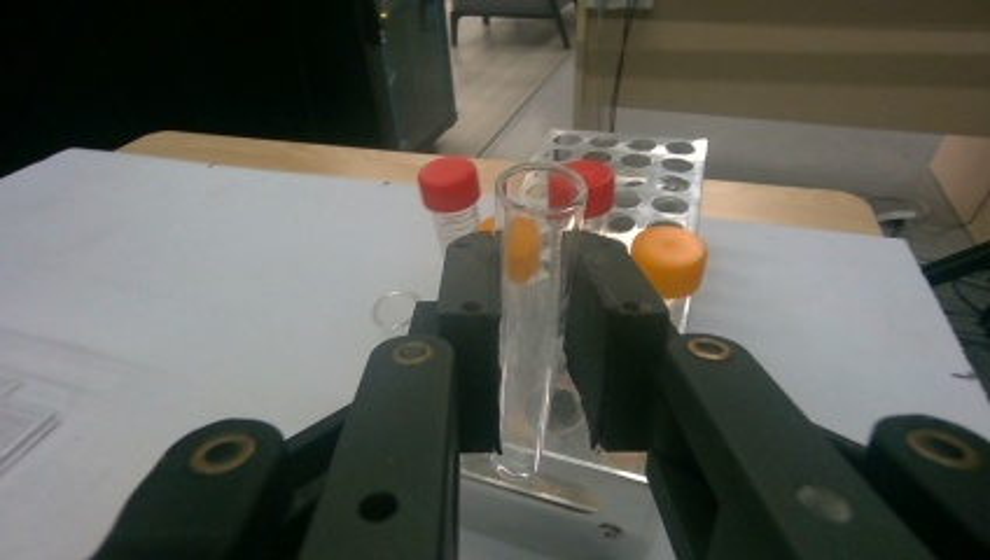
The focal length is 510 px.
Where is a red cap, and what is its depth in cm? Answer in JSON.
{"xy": [449, 176], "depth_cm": 17.3}
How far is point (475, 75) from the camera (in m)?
2.894
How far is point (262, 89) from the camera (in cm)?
138.3
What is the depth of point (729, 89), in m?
1.336
